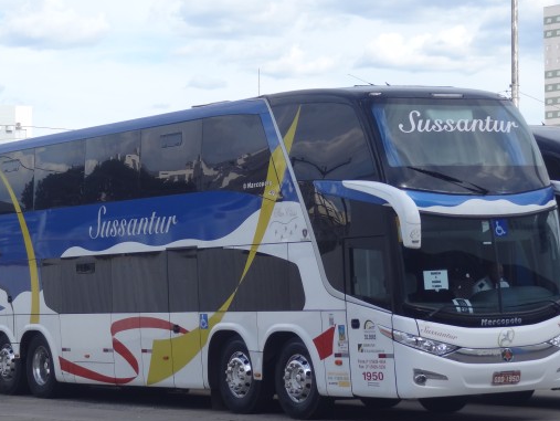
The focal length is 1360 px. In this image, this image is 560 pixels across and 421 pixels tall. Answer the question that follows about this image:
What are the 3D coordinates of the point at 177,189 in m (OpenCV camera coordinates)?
(-1.43, -0.29, 19.02)

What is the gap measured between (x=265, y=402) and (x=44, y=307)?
19.7 feet

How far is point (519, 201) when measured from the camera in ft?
52.7

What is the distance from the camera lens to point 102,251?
20678 millimetres

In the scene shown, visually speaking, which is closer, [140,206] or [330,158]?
[330,158]

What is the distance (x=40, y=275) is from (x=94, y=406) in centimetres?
260

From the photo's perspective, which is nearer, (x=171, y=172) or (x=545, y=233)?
(x=545, y=233)

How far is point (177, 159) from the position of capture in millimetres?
19069

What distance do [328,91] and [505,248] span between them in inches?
113

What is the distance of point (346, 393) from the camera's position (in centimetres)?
1601

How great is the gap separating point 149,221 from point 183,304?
1.38m

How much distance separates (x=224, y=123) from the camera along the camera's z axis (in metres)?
18.2

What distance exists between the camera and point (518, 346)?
1555 cm

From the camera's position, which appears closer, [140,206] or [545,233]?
[545,233]

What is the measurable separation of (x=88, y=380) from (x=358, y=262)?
707 centimetres

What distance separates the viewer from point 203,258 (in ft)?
61.0

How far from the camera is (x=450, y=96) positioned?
54.3ft

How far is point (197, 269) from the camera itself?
18.7 m

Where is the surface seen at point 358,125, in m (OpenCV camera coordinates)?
(0.92, -0.99, 15.94)

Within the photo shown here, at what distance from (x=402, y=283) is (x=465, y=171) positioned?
1.63 metres

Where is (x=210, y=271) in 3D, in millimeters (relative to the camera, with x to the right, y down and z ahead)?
(-941, 822, 18452)
